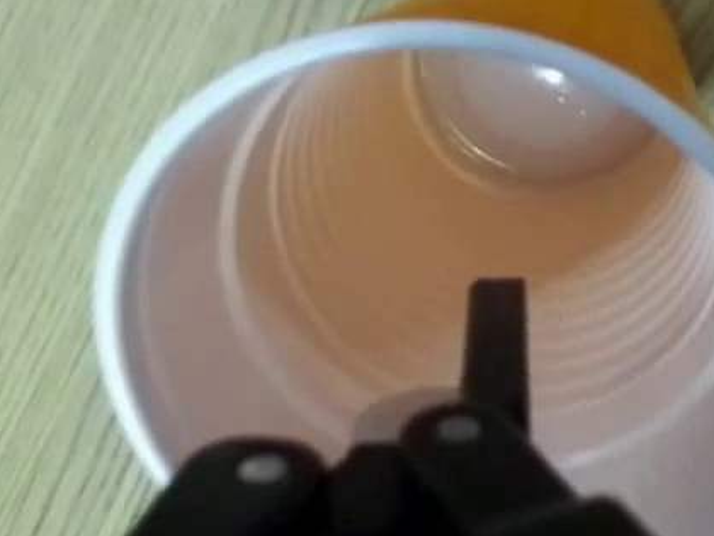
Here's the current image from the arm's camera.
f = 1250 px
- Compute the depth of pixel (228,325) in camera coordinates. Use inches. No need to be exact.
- 7 inches or so.
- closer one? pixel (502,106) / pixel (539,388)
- The closer one is pixel (539,388).
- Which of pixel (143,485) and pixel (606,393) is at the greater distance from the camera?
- Pixel (143,485), it's more distant.
